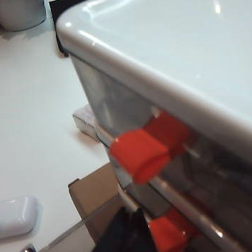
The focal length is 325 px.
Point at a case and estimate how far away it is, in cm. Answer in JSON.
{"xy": [10, 218], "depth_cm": 34.3}
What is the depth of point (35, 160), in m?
0.440
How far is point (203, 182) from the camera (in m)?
0.100
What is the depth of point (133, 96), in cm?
10.7
